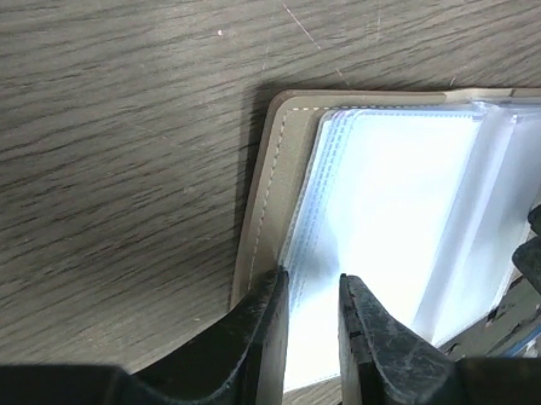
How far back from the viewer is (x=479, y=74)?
16.4cm

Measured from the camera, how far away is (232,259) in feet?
0.461

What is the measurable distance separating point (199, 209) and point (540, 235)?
0.150m

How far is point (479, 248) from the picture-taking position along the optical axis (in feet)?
0.653

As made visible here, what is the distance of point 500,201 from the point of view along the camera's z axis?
0.192m

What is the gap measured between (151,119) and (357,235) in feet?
0.238

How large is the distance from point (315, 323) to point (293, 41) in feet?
0.287

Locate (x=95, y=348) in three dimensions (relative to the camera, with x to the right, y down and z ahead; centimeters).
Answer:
(-4.2, 3.5, 12.9)

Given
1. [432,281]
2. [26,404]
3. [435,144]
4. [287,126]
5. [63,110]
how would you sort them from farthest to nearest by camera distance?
1. [432,281]
2. [435,144]
3. [287,126]
4. [63,110]
5. [26,404]

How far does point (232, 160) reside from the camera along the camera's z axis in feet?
0.415

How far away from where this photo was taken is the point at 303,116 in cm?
12.7

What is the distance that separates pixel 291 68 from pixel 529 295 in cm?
22.1

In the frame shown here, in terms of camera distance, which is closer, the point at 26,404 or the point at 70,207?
the point at 26,404

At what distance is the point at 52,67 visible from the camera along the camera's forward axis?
0.096 m

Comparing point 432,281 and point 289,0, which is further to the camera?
point 432,281

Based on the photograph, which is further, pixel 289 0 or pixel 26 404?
pixel 289 0

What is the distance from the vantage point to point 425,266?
0.183m

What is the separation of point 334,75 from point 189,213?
5.0cm

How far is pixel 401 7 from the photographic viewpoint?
0.134m

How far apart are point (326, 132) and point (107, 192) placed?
0.053 meters

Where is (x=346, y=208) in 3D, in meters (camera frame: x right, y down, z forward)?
(0.022, 0.002, 0.147)

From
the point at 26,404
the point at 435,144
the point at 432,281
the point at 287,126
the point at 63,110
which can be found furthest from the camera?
the point at 432,281

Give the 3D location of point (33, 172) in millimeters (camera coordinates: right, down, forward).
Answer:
(-44, -6, 103)
